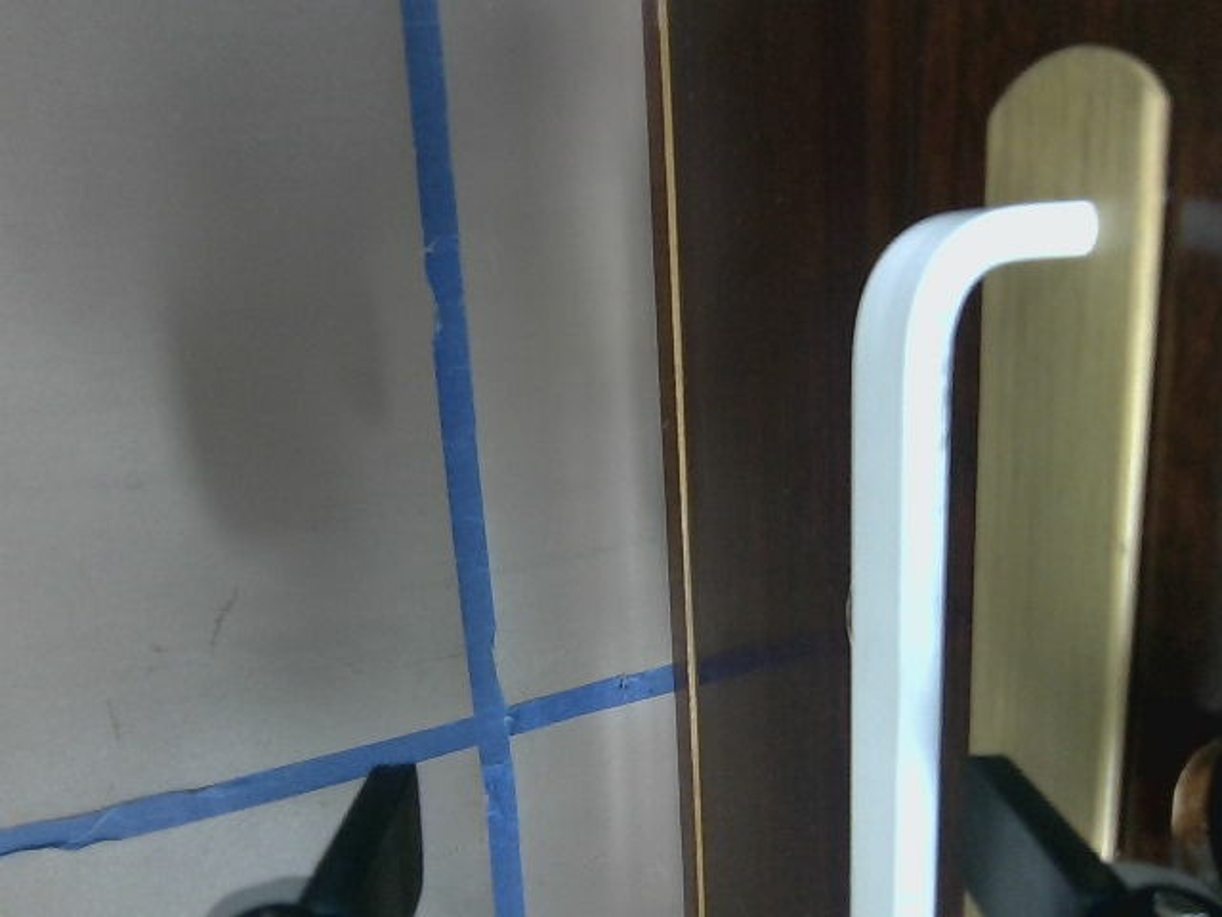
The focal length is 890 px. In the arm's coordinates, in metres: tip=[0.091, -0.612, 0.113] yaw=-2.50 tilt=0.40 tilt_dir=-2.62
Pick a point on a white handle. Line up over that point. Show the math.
White handle: at (898, 575)
Spot straight below the gripper: (504, 593)
Offset right in the image ≈ 0.016 m
Offset up in the image ≈ 0.046 m
Image right, in the arm's axes = (cos(yaw), sin(yaw)) = (cos(-2.50), sin(-2.50)) = (-0.801, -0.598)
Image up, in the arm's axes = (-sin(yaw), cos(yaw)) = (0.598, -0.801)
Move = offset right × image right + offset up × image up = 0.016 × (-0.801, -0.598) + 0.046 × (0.598, -0.801) = (0.015, -0.046) m
Goal = tip + move = (0.091, -0.612) + (0.015, -0.046) = (0.106, -0.658) m
Length of the move = √(0.015² + (-0.046)²) = 0.048 m
Already lined up (within 0.02 m)? 0.048 ≥ 0.02, so no
